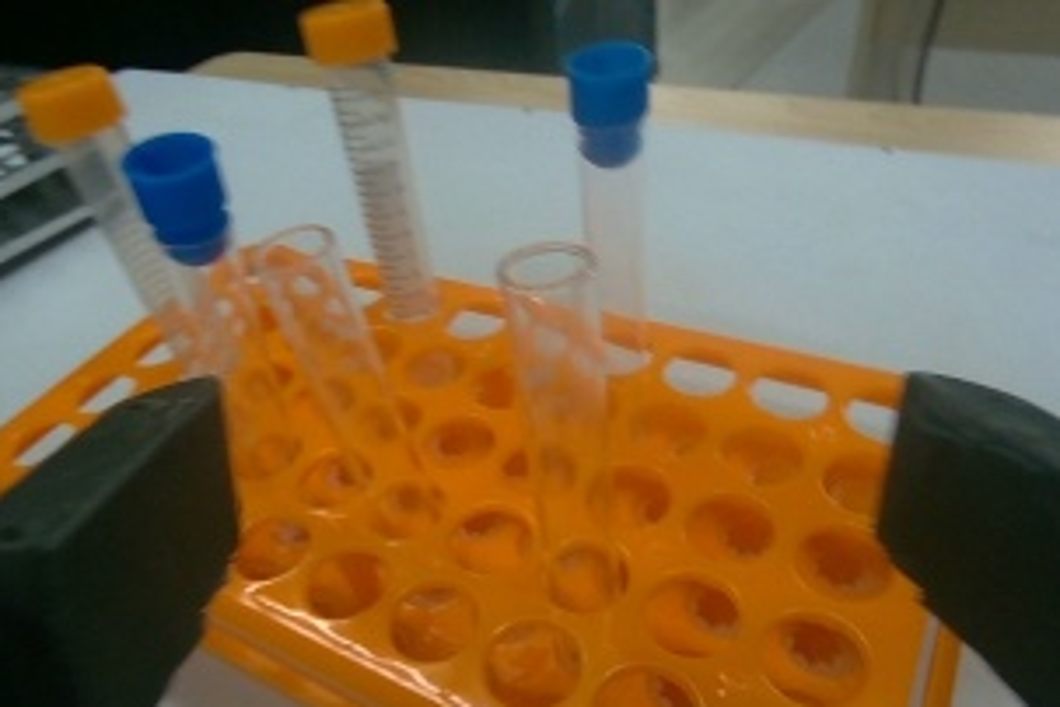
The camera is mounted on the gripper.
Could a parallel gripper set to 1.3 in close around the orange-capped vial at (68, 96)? Yes
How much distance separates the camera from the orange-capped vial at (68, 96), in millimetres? 171 mm
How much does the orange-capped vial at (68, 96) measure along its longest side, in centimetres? 2.1 cm
